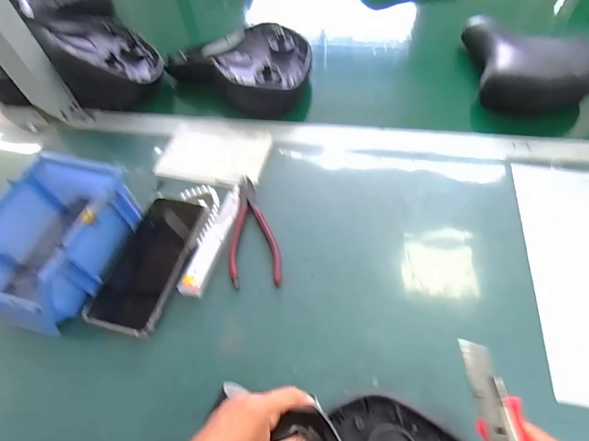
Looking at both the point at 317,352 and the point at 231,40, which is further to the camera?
the point at 231,40

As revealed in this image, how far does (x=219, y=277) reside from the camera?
39.7cm

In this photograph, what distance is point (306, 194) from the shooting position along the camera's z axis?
1.520 ft

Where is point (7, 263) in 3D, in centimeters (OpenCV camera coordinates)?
(-33.2, 5.0, 41.9)

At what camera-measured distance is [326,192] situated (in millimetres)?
466

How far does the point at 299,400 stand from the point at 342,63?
592mm

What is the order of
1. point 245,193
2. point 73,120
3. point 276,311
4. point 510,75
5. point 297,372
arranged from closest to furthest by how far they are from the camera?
1. point 297,372
2. point 276,311
3. point 245,193
4. point 510,75
5. point 73,120

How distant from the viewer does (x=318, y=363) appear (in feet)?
1.12

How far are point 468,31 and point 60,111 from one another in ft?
2.31

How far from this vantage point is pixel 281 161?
0.50 m

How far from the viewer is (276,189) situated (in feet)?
1.53

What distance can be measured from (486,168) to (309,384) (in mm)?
366

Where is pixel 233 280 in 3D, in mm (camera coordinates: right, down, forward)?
(-67, 67, 393)

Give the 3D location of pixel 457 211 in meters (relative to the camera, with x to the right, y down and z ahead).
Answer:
(0.201, -0.011, 0.421)

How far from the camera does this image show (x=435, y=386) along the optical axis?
327mm

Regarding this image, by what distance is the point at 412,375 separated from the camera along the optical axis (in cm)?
33.3

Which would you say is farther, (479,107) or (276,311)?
(479,107)

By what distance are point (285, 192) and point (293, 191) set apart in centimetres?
1.0

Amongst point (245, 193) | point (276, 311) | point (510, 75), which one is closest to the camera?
point (276, 311)

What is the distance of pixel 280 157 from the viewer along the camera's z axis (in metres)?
0.51

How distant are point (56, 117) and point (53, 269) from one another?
34.1 centimetres

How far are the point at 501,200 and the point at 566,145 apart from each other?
0.15 metres

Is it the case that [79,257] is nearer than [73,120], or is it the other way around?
[79,257]
